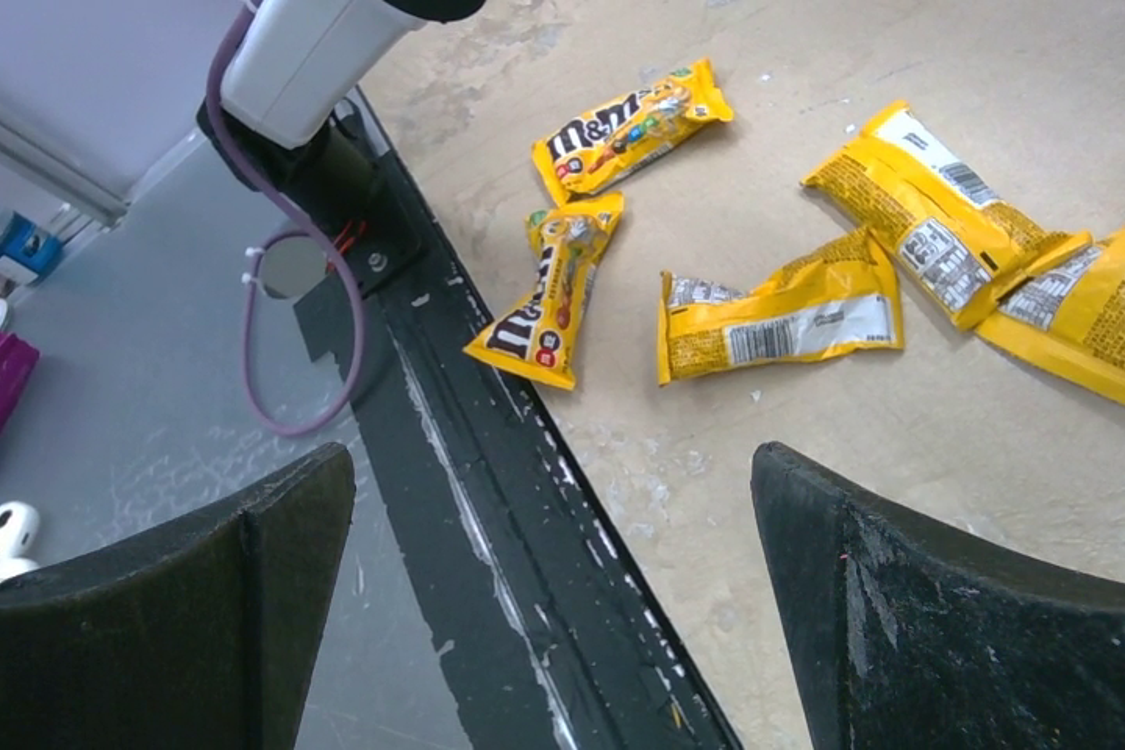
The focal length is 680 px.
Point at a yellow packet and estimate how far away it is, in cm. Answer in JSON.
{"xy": [622, 133], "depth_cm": 42.2}
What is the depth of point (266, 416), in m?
0.488
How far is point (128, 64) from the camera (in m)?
0.657
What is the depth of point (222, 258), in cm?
59.8
